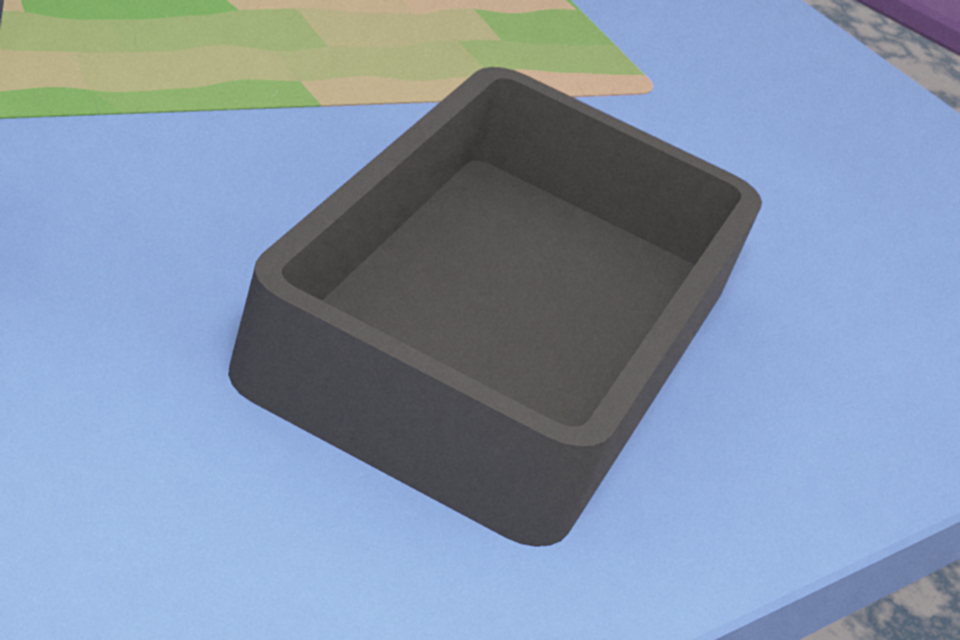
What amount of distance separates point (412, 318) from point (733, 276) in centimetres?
14.0

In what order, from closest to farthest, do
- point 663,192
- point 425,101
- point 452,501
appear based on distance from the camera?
point 452,501
point 663,192
point 425,101

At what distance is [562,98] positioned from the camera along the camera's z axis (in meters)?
0.614

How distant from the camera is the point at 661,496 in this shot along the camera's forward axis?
516 mm

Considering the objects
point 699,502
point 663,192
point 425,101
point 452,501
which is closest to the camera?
point 452,501

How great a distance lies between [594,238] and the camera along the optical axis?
615 mm

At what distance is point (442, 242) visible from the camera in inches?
23.04

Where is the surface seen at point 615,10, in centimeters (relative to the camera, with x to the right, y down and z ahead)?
(6.1, -14.0, 78.0)

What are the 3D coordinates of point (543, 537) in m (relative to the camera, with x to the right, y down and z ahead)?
(0.018, 0.061, 0.481)

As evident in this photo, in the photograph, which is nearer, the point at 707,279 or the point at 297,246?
the point at 297,246

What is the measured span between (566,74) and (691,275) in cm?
19.3

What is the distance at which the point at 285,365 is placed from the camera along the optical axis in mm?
485

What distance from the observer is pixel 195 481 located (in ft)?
1.526

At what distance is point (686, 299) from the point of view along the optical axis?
1.749 ft

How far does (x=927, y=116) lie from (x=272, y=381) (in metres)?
0.410

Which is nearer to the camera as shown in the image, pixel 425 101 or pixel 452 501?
pixel 452 501

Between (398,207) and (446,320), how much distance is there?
46 millimetres

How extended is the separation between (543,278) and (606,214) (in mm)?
53

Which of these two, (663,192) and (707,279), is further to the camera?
(663,192)

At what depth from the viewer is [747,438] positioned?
0.552 metres

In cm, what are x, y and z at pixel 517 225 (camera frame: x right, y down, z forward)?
(1.3, -3.3, 60.7)

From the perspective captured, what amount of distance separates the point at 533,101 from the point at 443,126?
0.052 meters

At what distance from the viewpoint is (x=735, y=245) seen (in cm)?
56.7
